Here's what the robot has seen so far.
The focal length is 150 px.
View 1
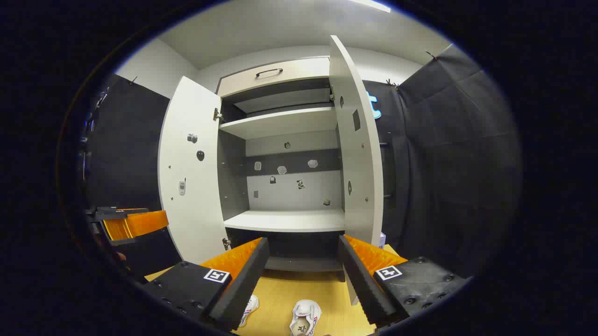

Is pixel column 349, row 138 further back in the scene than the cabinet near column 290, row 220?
Nope
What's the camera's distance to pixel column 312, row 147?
That's 0.726 meters.
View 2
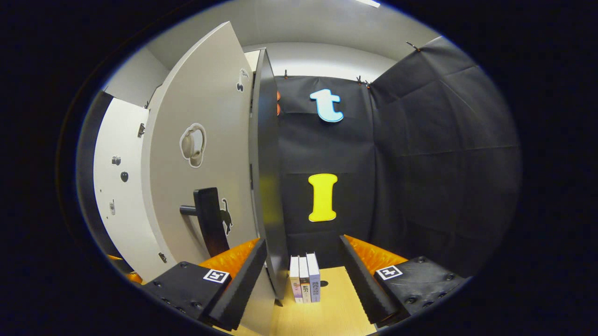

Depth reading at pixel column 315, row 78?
Looks like 0.831 meters.
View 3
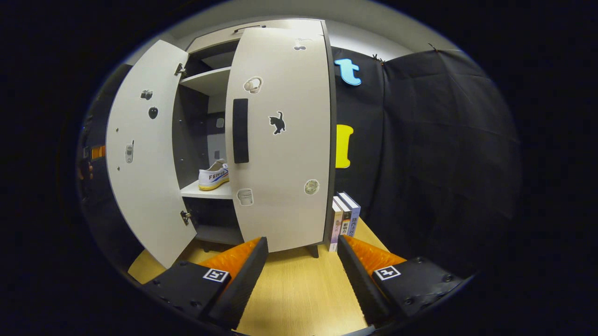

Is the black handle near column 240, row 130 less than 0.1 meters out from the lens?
Nope
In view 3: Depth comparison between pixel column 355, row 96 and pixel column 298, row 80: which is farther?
Farther: pixel column 355, row 96
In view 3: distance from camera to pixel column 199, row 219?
It's roughly 0.481 meters from the lens.
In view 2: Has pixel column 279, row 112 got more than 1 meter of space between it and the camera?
Nope
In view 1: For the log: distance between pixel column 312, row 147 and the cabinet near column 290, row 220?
I'd say 0.406 meters.
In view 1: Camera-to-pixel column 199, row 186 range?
I'd say 0.404 meters.
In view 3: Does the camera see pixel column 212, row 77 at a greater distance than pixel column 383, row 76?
Nope
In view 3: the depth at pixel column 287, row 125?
It's 0.327 meters away.
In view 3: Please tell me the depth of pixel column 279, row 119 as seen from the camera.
Its depth is about 0.319 meters.
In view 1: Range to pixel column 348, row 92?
It's 0.249 meters away.
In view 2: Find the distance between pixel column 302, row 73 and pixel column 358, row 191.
Straight line: 0.983 meters.
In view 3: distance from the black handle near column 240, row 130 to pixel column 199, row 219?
I get 0.484 meters.
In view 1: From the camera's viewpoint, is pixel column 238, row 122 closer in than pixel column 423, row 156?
Yep
